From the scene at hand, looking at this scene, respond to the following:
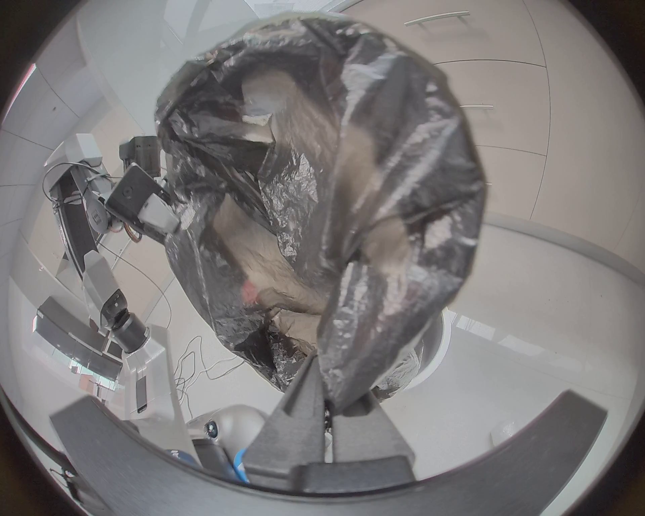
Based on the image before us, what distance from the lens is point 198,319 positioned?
1027mm

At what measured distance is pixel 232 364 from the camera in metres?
0.68

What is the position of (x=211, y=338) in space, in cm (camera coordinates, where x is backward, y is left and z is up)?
(-85.1, 65.1, -47.2)

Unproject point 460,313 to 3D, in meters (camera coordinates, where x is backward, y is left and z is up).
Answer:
(-0.413, -0.402, -0.165)

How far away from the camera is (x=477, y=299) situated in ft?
1.32

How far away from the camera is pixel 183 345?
92.0cm

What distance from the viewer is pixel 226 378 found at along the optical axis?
0.64 meters

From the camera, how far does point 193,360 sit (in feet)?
2.60

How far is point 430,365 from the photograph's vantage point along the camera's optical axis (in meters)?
0.21

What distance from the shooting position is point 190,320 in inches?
41.80

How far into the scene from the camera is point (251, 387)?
57.0 cm

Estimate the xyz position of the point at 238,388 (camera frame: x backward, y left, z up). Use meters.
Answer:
(-0.588, 0.362, -0.558)

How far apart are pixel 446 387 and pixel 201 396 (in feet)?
3.42
